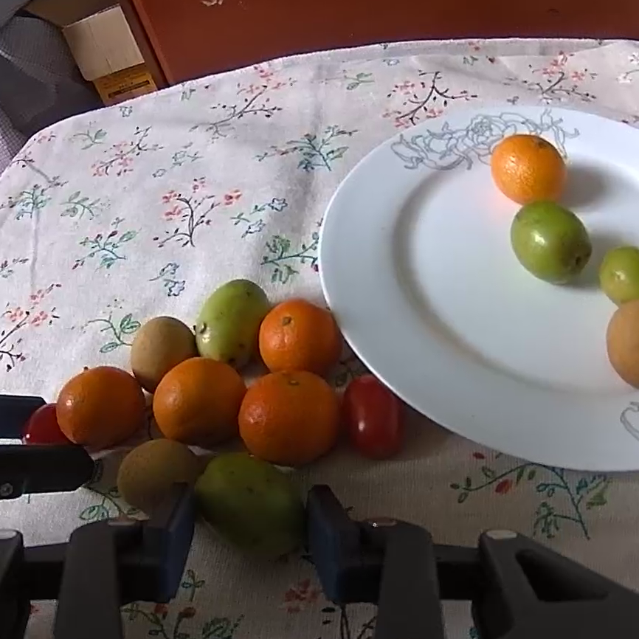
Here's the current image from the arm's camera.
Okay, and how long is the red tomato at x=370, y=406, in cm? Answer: 2.6 cm
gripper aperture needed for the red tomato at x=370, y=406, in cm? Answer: 1.8 cm
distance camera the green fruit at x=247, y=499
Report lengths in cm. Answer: 15.3 cm
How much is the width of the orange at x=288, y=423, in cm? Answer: 3.1 cm
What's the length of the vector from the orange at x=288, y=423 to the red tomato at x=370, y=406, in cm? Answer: 2.6 cm
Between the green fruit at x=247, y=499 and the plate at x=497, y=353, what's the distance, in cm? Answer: 9.8 cm
